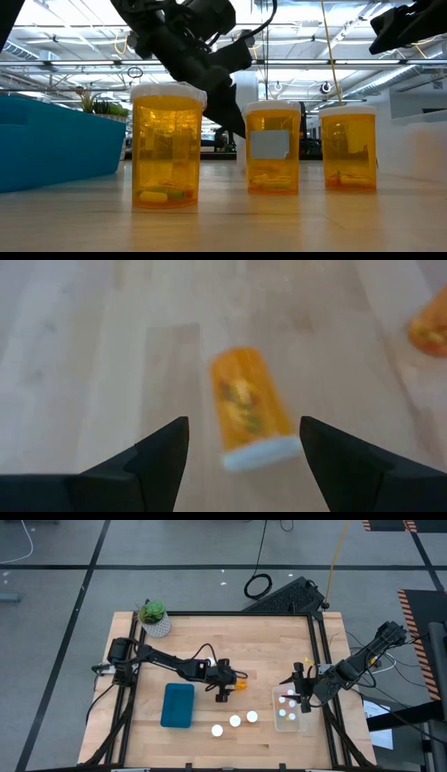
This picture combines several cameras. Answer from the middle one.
- how much further forward from the fingertips to the toppled bottle at (248, 406)
Measure in inches. Format: JSON
- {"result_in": 0.9}
